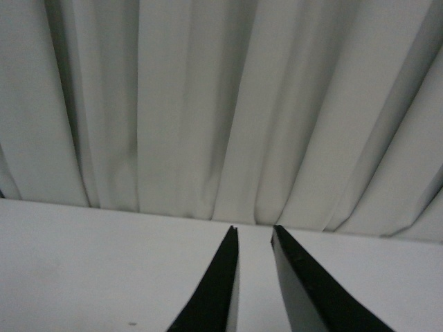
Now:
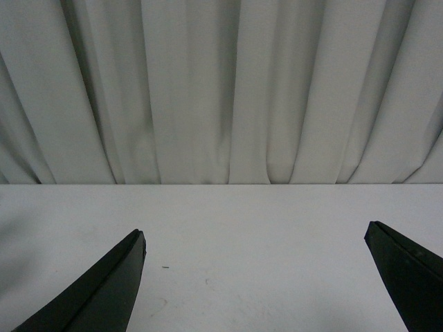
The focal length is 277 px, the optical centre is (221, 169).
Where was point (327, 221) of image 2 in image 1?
hidden
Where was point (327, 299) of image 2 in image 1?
out of view
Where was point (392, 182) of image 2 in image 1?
[380, 235]
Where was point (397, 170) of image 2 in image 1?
[387, 226]
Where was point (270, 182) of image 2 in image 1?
[256, 223]
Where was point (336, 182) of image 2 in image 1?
[324, 229]
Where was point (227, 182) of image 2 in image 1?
[210, 218]
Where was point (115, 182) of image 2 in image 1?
[89, 205]
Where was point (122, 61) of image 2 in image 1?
[109, 84]
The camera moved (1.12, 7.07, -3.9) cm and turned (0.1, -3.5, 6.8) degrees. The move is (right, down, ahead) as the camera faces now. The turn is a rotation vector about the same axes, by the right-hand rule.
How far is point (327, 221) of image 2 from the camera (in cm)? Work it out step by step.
In image 1: hidden, so can't triangulate
Depth by eye ≈ 49.5 cm
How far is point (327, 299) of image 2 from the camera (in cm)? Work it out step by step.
In image 1: out of view, so can't triangulate
Depth by eye ≈ 36.3 cm
